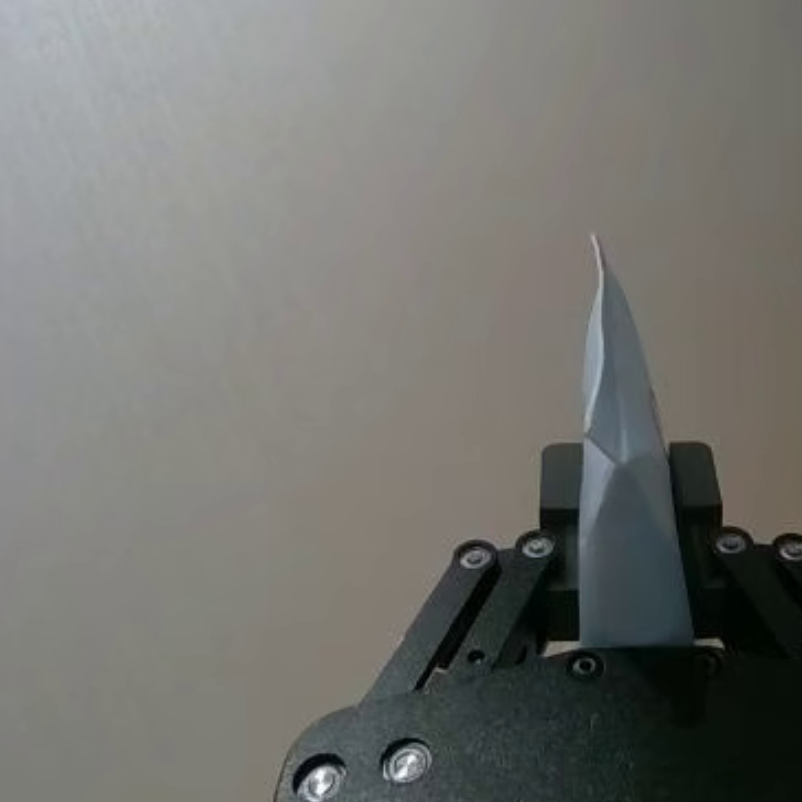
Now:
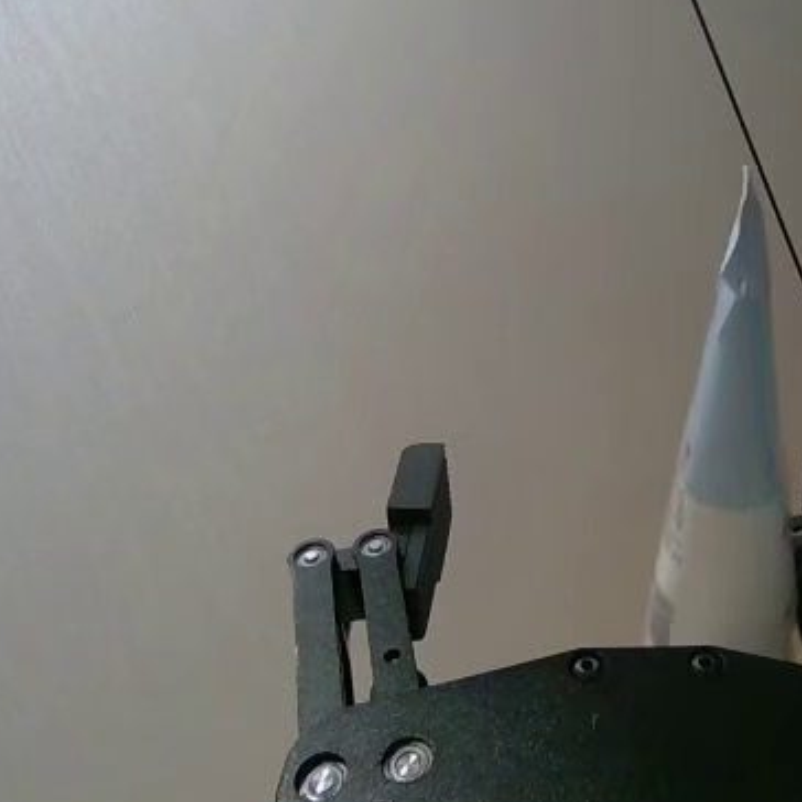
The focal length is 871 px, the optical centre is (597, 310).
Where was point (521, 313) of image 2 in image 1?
[625, 286]
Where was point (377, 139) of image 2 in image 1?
[493, 110]
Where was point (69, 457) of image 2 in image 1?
[202, 404]
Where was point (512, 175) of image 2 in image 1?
[621, 149]
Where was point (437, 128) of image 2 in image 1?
[550, 101]
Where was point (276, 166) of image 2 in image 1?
[397, 133]
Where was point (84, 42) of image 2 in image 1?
[224, 9]
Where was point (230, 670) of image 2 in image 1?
[343, 617]
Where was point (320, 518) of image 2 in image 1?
[430, 476]
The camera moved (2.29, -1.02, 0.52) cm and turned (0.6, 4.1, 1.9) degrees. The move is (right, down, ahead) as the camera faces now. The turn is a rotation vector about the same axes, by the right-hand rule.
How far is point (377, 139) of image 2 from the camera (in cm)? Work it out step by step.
Match in image 1: (493, 110)
Lens distortion: small
Corrected for the turn = (493, 110) rotated by (-0.6, -4.1, -1.9) degrees = (423, 122)
Disparity in x = 423 - 377 = 46 px
Pixels from centre = 423 - 597 = -174 px
Depth = (focal length * move right - pixels from centre * move ahead) / disparity = (871 * 2.29 - (-174) * 0.52) / 46 = (1994.59 - (-90.48)) / 46 = 2085.07 / 46 = 45.3 cm
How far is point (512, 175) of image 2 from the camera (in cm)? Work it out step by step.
Match in image 1: (621, 149)
Lens distortion: small
Corrected for the turn = (621, 149) rotated by (-0.6, -4.1, -1.9) degrees = (553, 159)
Disparity in x = 553 - 512 = 41 px
Pixels from centre = 553 - 597 = -44 px
Depth = (focal length * move right - pixels from centre * move ahead) / disparity = (871 * 2.29 - (-44) * 0.52) / 41 = (1994.59 - (-22.88)) / 41 = 2017.47 / 41 = 49.2 cm
